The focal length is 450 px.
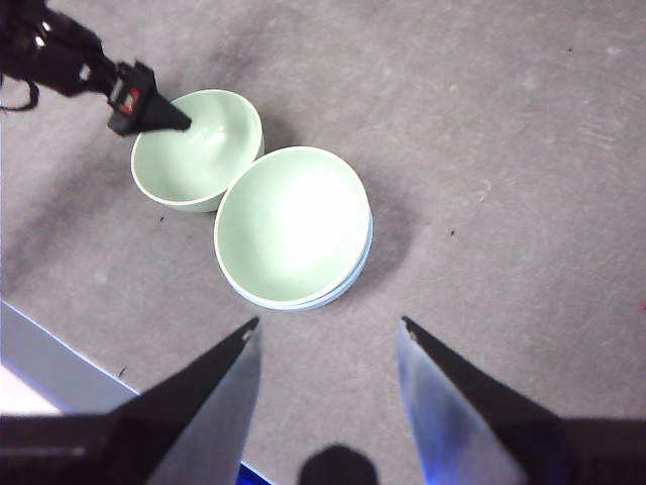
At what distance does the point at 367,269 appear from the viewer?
419 mm

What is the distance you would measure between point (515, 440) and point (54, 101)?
694 millimetres

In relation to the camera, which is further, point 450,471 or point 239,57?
point 239,57

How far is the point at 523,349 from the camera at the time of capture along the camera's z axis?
36.3 centimetres

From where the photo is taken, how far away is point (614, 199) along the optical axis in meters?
0.396

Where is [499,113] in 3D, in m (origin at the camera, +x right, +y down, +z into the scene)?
(0.167, -0.127, 0.456)

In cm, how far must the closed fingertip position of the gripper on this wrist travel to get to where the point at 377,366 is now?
26.3

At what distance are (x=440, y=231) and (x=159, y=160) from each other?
29.4cm

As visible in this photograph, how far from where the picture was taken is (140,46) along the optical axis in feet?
2.006

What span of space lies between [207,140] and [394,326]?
287 mm

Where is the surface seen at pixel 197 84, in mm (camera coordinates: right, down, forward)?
(-164, -192, 562)

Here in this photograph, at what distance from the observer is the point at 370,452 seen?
1.167 ft

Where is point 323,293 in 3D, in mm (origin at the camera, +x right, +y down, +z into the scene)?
(-6, 40, 344)

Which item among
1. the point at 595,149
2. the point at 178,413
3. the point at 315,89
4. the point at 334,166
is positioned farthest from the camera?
the point at 315,89

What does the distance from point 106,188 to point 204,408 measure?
1.653 ft

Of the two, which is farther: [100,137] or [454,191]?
[100,137]

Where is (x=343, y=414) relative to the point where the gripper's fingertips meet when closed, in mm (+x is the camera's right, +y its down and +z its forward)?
(10, 115, 237)

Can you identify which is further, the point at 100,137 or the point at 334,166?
the point at 100,137

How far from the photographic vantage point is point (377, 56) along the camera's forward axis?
1.715 ft

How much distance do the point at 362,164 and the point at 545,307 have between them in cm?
21.6

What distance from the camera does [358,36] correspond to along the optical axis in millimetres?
541

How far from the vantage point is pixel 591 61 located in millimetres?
459

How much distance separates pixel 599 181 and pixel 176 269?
1.329ft

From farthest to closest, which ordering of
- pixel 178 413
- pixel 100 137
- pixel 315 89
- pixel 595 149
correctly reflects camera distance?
1. pixel 100 137
2. pixel 315 89
3. pixel 595 149
4. pixel 178 413

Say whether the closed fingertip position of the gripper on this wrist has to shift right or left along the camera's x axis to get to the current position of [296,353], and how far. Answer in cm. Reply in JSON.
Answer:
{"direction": "left", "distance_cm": 3.0}

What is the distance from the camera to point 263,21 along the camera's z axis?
23.04 inches

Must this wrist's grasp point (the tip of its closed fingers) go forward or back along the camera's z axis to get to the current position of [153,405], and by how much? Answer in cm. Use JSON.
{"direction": "back", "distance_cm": 5.2}
